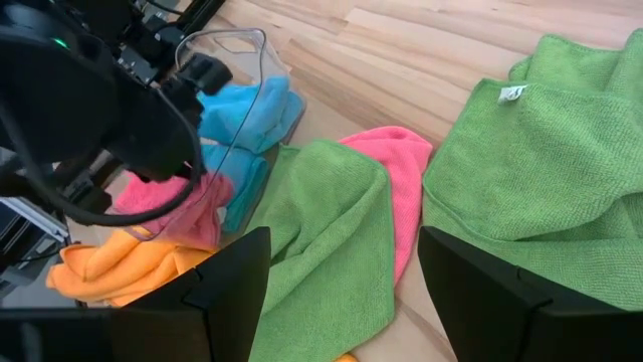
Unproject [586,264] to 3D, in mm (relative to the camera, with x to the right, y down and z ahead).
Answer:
(186, 57, 223)

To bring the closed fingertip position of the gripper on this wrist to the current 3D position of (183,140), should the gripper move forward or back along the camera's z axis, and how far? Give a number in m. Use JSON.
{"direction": "forward", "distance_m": 0.131}

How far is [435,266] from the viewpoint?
9.5 cm

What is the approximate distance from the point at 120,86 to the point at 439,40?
32.3 centimetres

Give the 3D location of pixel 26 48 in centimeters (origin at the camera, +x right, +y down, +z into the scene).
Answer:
(-13.5, -6.2, 15.0)

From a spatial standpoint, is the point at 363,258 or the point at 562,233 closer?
the point at 562,233

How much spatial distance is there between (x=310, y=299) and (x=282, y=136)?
7.72 inches

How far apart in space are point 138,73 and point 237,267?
71.1cm

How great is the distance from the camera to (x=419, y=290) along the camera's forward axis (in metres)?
0.28

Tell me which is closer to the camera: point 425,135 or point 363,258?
point 363,258

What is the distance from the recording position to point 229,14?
2.050 ft

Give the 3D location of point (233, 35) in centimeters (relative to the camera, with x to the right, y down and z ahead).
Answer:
(-15.3, -26.7, 58.7)

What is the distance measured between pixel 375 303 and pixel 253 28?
49.2cm

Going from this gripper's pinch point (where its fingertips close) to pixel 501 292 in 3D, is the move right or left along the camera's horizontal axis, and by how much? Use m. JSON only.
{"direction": "right", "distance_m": 0.027}

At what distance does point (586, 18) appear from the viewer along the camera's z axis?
0.976ft

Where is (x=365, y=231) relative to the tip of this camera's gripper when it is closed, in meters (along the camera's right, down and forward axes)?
(0.032, 0.026, 0.187)

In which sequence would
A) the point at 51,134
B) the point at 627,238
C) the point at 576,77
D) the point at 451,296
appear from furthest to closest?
the point at 576,77 > the point at 627,238 > the point at 51,134 > the point at 451,296

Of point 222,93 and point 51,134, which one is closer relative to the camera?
point 51,134

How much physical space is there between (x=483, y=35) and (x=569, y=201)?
0.20m

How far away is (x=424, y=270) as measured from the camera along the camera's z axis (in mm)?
102

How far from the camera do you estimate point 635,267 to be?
209mm

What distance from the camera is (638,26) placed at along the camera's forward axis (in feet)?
0.90

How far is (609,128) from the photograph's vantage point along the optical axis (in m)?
0.23

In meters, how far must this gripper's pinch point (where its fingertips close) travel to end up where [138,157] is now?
0.18

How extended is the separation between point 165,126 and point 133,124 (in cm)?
2.3

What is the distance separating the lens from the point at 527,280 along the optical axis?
0.07 metres

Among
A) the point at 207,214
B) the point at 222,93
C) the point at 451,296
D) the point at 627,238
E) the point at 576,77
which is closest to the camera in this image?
the point at 451,296
